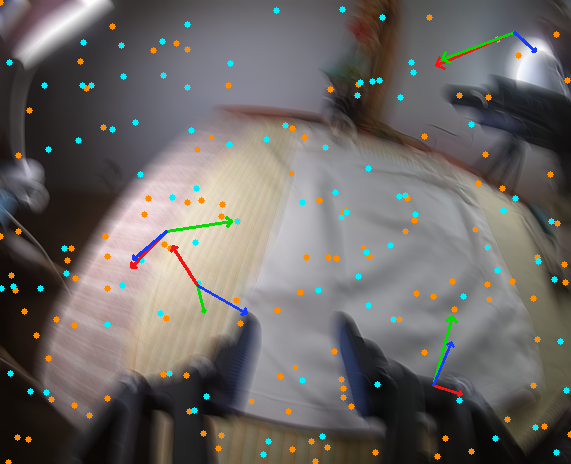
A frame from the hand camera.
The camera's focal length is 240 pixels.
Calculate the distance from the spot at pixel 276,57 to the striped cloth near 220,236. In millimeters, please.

About 456 millimetres.

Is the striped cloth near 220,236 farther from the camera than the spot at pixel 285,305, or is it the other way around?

The striped cloth near 220,236.

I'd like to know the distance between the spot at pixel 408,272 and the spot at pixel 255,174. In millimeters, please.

About 223 millimetres.

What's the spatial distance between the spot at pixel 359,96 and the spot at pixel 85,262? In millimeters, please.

About 541 millimetres.

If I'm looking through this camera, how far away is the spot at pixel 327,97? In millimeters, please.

About 498 millimetres.

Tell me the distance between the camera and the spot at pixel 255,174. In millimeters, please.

About 317 millimetres.

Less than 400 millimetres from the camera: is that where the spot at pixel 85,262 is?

Yes.

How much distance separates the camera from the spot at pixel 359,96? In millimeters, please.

About 434 millimetres.

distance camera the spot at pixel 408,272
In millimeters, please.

About 222 millimetres.

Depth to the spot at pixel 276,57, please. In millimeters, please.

About 448 millimetres.

